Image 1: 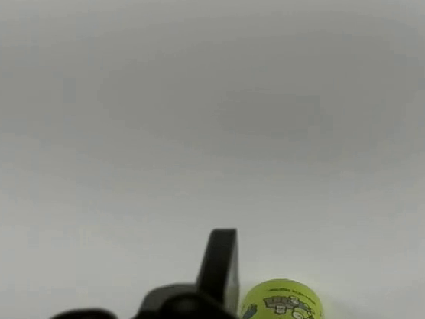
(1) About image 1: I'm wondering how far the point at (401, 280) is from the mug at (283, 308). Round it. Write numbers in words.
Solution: Twelve centimetres
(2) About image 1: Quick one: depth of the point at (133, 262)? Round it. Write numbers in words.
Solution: Fifty-six centimetres
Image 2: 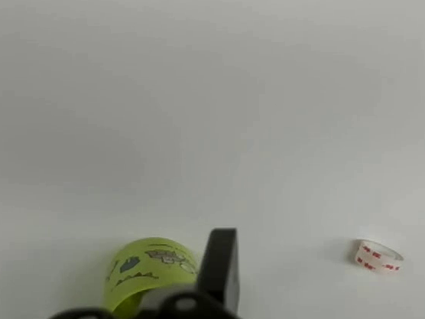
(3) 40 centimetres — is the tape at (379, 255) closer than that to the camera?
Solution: No
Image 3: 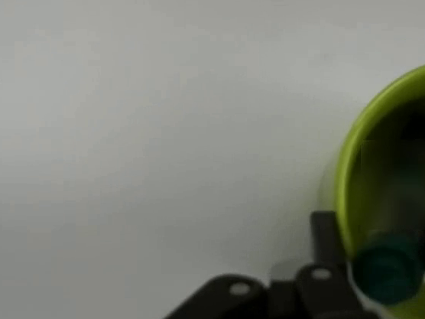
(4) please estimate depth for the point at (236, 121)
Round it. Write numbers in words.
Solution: Twenty-six centimetres
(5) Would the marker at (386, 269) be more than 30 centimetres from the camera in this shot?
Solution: No
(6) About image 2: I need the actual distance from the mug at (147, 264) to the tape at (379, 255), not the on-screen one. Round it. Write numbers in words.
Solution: Twenty-two centimetres
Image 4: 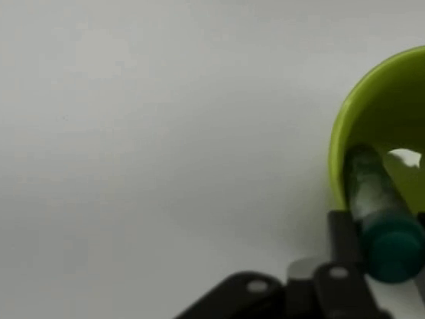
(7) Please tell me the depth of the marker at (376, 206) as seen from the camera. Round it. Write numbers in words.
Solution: Fifteen centimetres
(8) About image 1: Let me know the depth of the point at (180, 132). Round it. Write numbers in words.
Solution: Fifty centimetres
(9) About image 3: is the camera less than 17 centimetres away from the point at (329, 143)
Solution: No
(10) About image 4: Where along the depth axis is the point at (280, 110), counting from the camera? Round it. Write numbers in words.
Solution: Thirty centimetres
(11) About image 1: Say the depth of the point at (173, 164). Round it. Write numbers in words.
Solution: Fifty-one centimetres
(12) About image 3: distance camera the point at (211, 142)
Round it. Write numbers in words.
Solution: Twenty-six centimetres
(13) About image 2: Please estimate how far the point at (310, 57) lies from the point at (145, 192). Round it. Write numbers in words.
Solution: Eighteen centimetres
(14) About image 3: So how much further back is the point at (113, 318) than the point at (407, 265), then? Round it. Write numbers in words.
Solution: Twelve centimetres
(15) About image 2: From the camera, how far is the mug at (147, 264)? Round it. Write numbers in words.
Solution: Forty-five centimetres
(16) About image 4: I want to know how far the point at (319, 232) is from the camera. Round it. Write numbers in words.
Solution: Twenty-nine centimetres
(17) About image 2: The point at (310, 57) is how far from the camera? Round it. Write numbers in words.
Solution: Forty-eight centimetres
